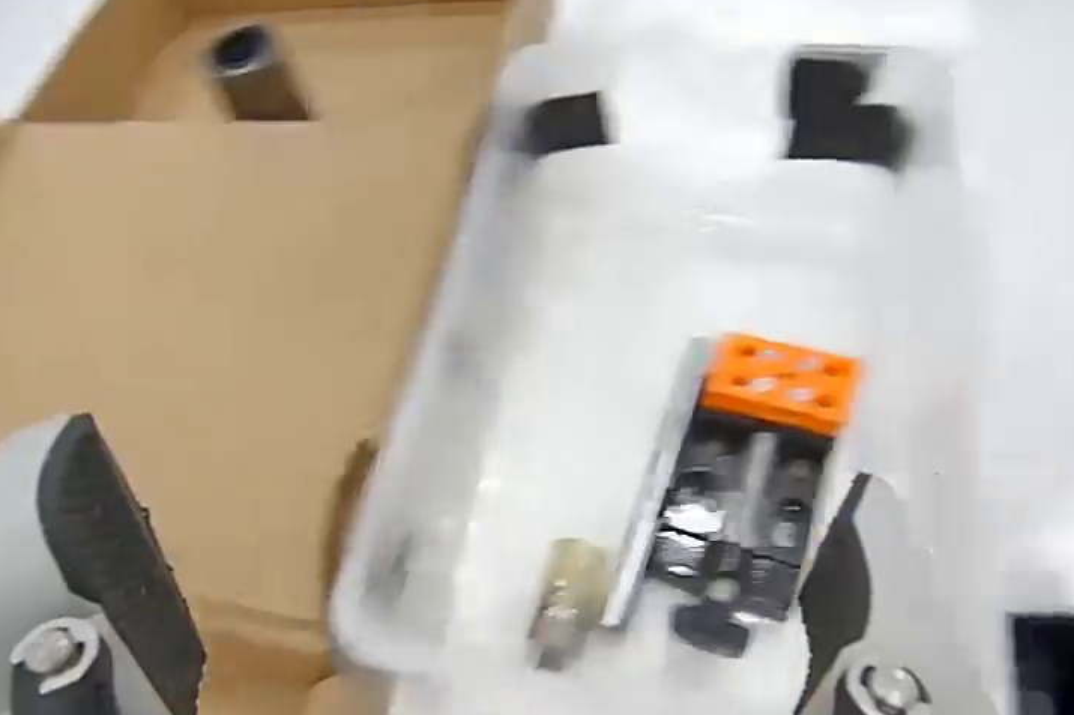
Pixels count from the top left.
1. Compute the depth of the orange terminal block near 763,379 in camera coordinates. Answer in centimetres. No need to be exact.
30
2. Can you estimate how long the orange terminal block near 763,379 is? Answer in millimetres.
58
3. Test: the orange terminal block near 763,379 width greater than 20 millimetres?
yes
